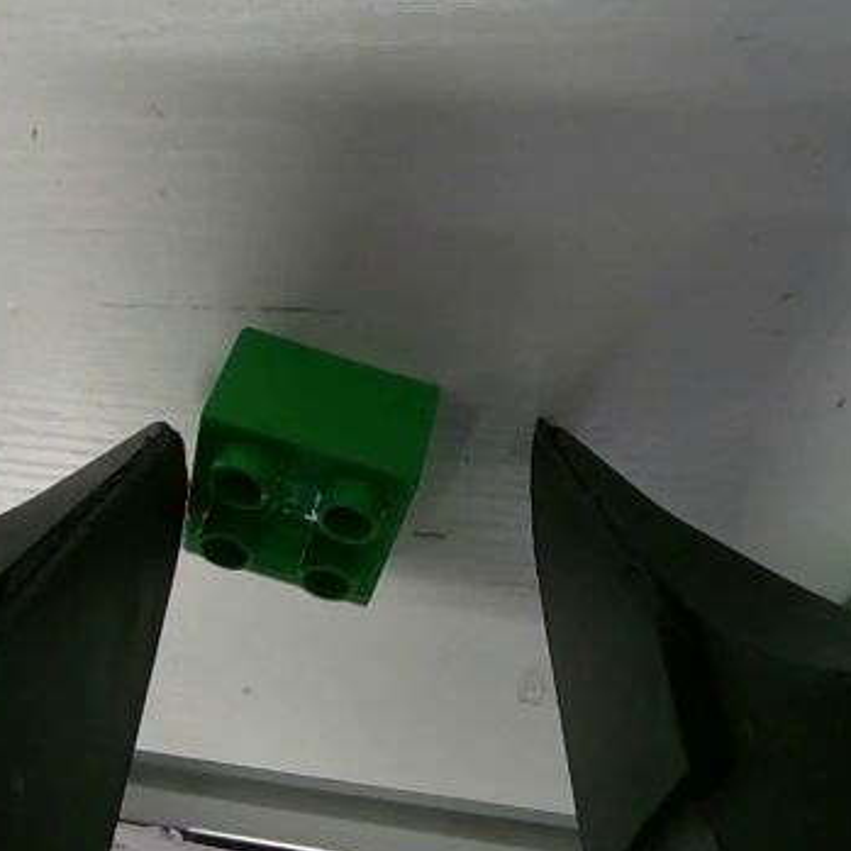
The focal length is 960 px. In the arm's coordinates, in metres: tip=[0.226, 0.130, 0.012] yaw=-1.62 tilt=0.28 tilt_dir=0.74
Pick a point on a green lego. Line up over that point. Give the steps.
Green lego: at (313, 440)
Spot straight below the gripper: (357, 449)
Error right in the picture ≈ -0.003 m
Error up in the picture ≈ 0.015 m
Picture right, in the arm's axes = (cos(yaw), sin(yaw)) = (cos(-1.62), sin(-1.62)) = (-0.049, -0.999)
Picture up, in the arm's axes = (-sin(yaw), cos(yaw)) = (0.999, -0.049)
Move = error right · picture right + error up · picture up = -0.003 · (-0.049, -0.999) + 0.015 · (0.999, -0.049) = (0.015, 0.002) m
Target = tip + move = (0.226, 0.130) + (0.015, 0.002) = (0.241, 0.132) m
Length of the move = √(0.015² + 0.002²) = 0.015 m
Lined up before moving (within 0.02 m)? 0.015 < 0.02, so yes
